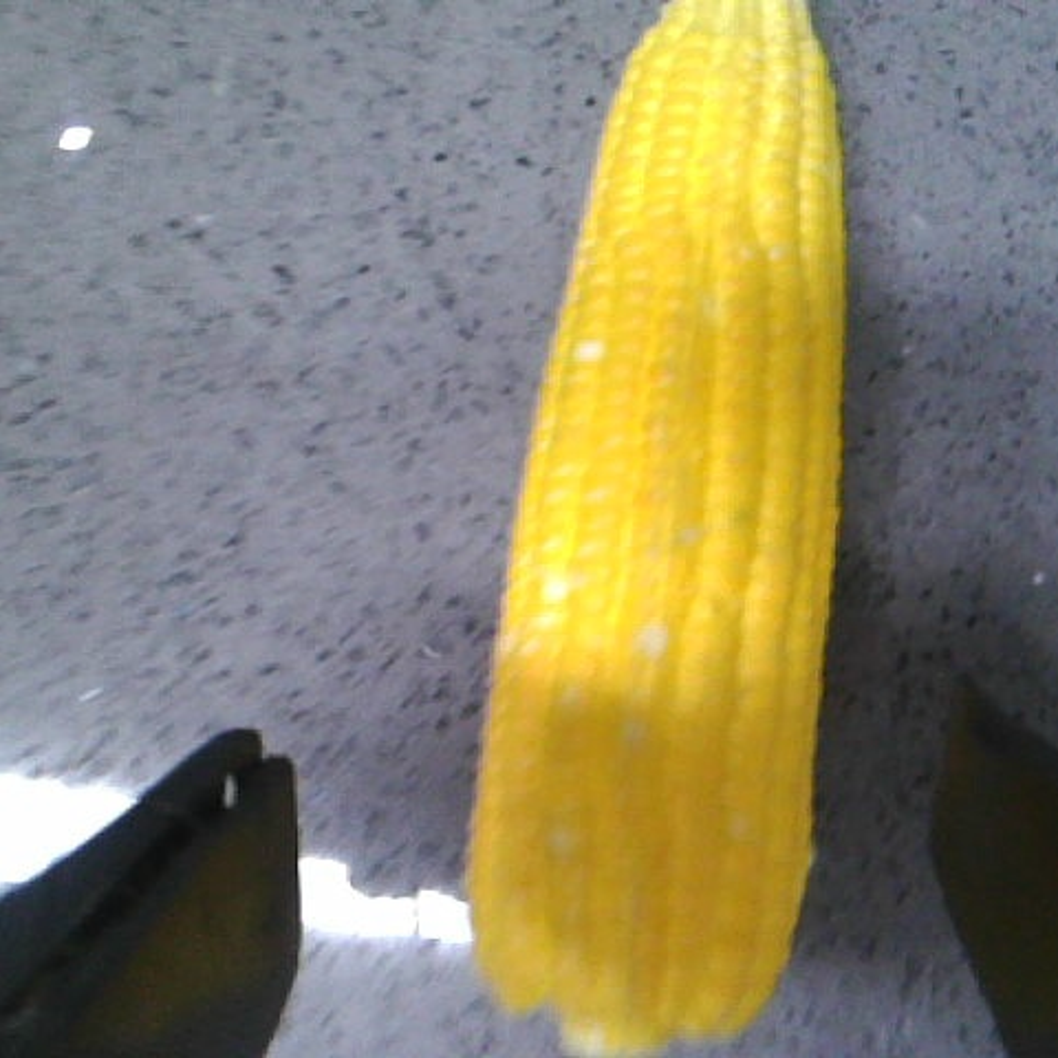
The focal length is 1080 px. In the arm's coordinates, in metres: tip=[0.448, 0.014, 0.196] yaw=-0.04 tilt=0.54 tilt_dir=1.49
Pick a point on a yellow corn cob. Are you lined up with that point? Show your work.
Yellow corn cob: at (644, 836)
Going straight down, the gripper lands at: (611, 780)
Offset right in the picture ~ 0.004 m
Offset up in the picture ~ -0.008 m
Picture right, in the arm's axes = (cos(yaw), sin(yaw)) = (cos(-0.04), sin(-0.04)) = (0.999, -0.040)
Picture up, in the arm's axes = (-sin(yaw), cos(yaw)) = (0.040, 0.999)
Move = offset right * picture right + offset up * picture up = 0.004 * (0.999, -0.040) + (-0.008) * (0.040, 0.999) = (0.004, -0.008) m
Goal = tip + move = (0.448, 0.014) + (0.004, -0.008) = (0.452, 0.006) m
Distance to move = sqrt(0.004**2 + (-0.008)**2) = 0.009 m
Lined up (within 0.02 m)? 0.009 < 0.02, so yes
